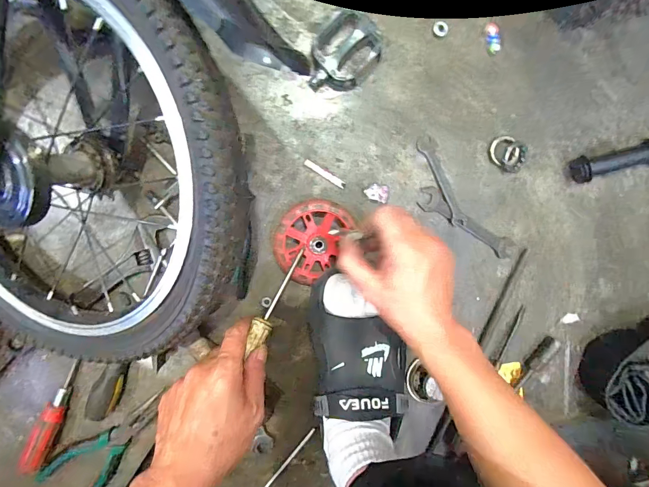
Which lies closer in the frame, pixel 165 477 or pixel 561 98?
pixel 165 477

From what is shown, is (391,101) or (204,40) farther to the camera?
(391,101)

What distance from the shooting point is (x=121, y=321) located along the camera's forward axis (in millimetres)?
333

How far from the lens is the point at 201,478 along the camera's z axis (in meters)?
0.279

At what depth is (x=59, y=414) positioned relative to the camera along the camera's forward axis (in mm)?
438

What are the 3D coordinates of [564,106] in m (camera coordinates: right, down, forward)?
(0.298, -0.170, 0.442)

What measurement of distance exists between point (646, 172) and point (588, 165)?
0.104 m

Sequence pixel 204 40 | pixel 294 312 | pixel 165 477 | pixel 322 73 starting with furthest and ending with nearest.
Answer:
pixel 294 312 > pixel 322 73 > pixel 165 477 > pixel 204 40

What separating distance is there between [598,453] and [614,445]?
0.022m

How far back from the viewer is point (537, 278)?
476 millimetres

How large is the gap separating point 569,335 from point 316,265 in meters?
0.366

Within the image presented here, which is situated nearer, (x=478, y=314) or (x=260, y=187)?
(x=260, y=187)

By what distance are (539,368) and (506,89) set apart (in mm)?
375

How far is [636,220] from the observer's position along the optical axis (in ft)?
1.562

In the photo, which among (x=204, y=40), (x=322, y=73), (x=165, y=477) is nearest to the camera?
(x=204, y=40)

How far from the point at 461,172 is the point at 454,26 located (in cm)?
16.8

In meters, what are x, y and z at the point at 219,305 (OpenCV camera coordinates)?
(-0.130, 0.076, 0.442)

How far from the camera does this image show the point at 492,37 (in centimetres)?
42.2

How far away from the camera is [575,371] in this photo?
0.506m

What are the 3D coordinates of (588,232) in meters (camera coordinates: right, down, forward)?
(0.349, -0.015, 0.471)

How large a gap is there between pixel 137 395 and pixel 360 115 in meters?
0.445

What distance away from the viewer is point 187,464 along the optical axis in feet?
0.923

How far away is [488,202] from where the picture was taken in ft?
1.500
